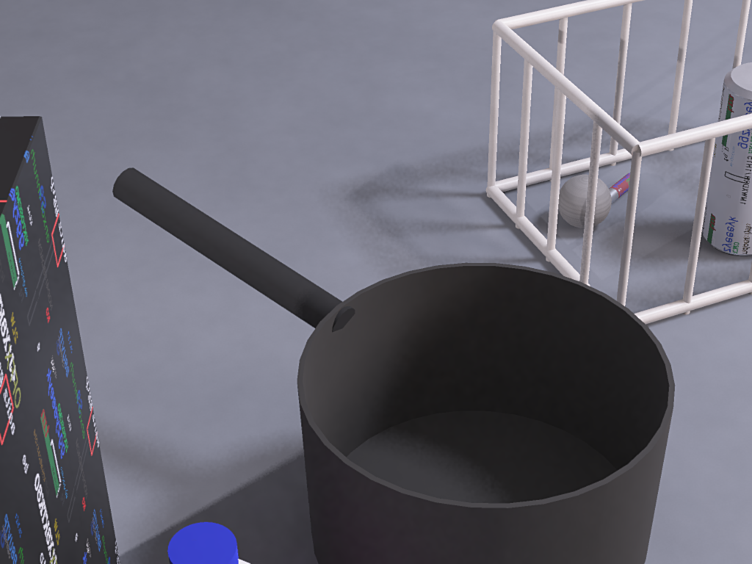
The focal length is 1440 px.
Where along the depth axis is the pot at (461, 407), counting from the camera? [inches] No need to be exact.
36
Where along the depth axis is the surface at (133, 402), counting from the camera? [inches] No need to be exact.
37
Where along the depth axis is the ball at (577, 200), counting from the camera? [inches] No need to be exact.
41
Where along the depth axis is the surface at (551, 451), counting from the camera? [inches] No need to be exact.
35
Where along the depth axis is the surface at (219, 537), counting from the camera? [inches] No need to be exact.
25
